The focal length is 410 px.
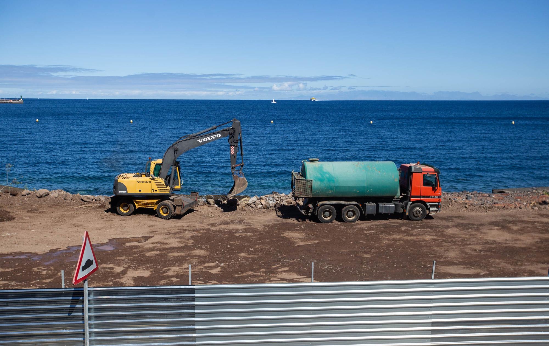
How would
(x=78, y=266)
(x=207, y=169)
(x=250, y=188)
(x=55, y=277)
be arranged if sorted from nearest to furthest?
(x=78, y=266), (x=55, y=277), (x=250, y=188), (x=207, y=169)

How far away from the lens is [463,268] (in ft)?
54.6

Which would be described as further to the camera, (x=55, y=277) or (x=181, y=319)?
(x=55, y=277)

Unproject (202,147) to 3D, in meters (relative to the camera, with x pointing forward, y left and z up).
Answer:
(69.38, 12.10, 4.30)

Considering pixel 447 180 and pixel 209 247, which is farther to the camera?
pixel 447 180

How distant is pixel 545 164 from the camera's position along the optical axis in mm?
55125

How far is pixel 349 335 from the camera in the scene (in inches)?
304

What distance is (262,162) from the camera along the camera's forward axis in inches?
2069

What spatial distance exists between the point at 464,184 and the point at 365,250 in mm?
29800

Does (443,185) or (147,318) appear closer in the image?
(147,318)

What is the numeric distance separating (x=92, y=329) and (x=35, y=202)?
23119 mm

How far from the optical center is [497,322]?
313 inches

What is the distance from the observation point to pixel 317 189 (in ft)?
73.1

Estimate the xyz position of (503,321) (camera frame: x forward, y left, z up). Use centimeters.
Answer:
(795, -442, -287)

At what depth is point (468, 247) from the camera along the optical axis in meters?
19.2

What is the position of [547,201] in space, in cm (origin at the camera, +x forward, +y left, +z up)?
(2750, -1822, -189)

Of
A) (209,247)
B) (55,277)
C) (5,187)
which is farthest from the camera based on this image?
(5,187)

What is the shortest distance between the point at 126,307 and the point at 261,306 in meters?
2.48

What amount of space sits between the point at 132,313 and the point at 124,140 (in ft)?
237

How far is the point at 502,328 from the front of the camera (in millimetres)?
7973

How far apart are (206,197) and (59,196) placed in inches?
392

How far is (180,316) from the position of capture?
7598 mm

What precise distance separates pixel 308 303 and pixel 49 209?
22824 millimetres
